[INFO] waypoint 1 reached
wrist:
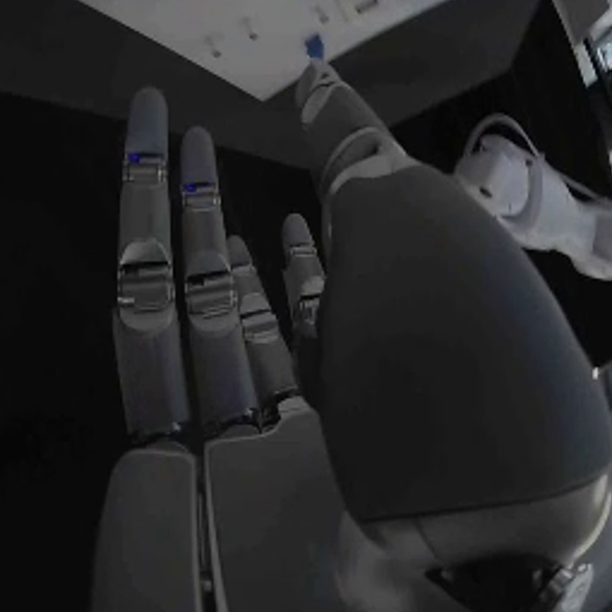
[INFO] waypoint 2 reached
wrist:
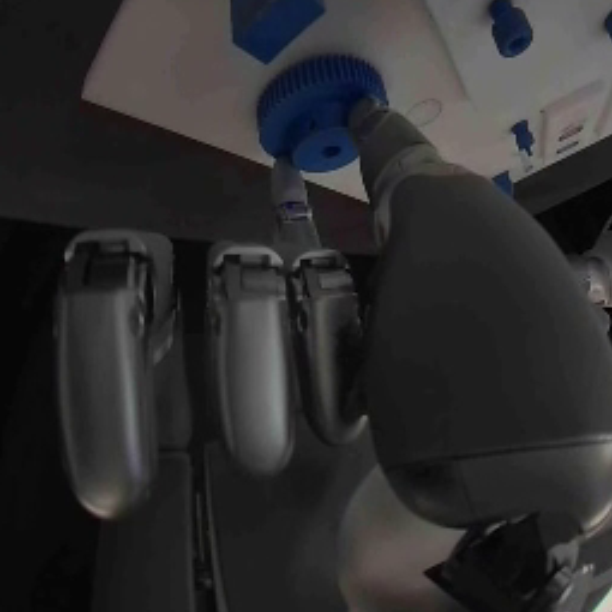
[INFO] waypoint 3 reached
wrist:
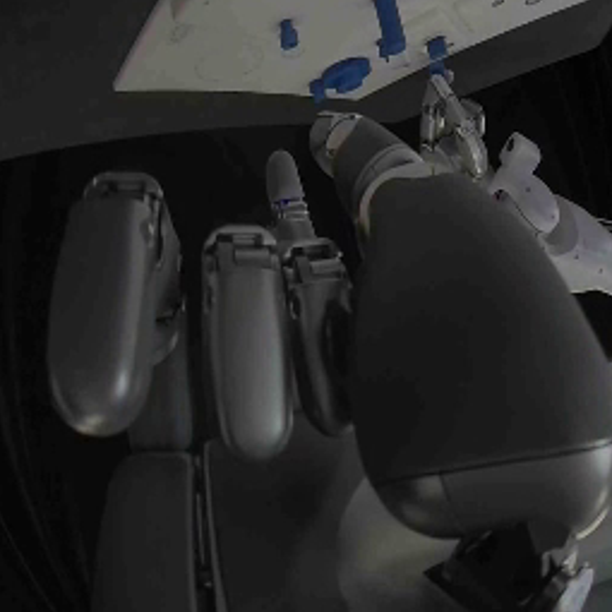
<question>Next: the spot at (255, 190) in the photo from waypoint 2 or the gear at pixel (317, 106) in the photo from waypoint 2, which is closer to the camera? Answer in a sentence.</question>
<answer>The gear at pixel (317, 106) in the photo from waypoint 2 is closest.</answer>
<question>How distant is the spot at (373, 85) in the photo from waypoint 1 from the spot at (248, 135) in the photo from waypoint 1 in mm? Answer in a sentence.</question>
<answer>I'd say 227mm.</answer>
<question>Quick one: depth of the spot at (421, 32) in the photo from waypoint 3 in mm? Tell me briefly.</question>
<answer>About 263mm.</answer>
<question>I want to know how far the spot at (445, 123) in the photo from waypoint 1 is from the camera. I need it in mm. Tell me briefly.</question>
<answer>About 1150mm.</answer>
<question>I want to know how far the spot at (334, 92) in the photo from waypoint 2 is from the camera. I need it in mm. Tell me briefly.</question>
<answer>Looks like 111mm.</answer>
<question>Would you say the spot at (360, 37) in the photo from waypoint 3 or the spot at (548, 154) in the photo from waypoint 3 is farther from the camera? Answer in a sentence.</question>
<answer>The more distant is the spot at (548, 154) in the photo from waypoint 3.</answer>
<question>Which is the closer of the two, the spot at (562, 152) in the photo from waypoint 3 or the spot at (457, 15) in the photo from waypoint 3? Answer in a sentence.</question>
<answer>The spot at (457, 15) in the photo from waypoint 3 sits closer.</answer>
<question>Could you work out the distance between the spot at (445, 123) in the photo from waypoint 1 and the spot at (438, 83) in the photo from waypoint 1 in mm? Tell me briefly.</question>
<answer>716mm</answer>
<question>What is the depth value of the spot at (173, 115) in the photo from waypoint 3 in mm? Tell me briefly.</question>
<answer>336mm, roughly.</answer>
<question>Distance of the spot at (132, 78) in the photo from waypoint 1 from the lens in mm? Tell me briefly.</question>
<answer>283mm from the camera.</answer>
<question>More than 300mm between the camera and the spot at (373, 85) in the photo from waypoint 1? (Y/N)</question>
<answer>Y</answer>
